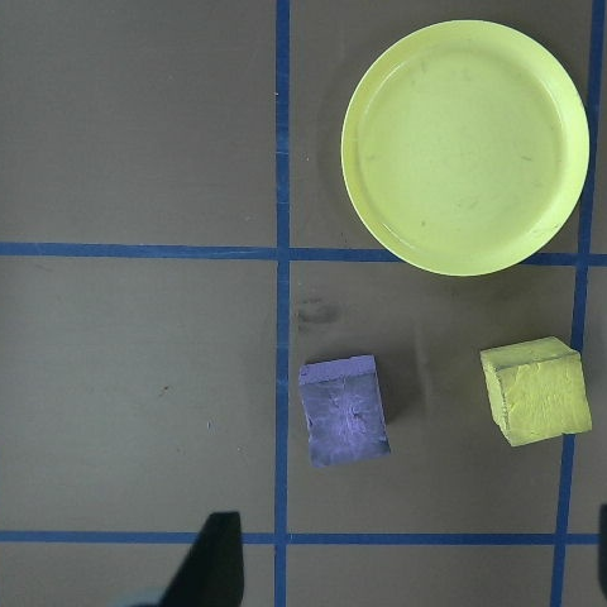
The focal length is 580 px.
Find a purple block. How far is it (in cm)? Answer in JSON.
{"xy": [339, 391], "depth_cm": 41.4}
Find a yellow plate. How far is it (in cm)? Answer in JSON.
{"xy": [465, 132], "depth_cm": 44.6}
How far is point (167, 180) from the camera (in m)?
0.446
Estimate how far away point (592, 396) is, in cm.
48.2
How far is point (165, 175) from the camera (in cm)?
44.6
